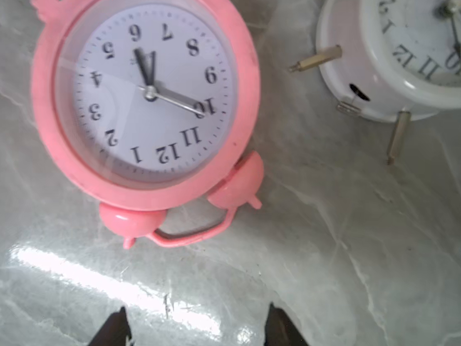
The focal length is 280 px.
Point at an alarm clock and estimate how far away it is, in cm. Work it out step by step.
Location: (146, 81)
Edges: (44, 145), (257, 63)
Size in the image = √((257 − 44)² + (145 − 63)²) = 228 px
Real size ≈ 10.3 cm
Distance = focal length × real size ÷ size in the image = 280 × 10.3 ÷ 228 = 12.6 cm
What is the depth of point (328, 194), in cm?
16.5
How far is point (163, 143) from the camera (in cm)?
13.7
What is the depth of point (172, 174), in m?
0.137
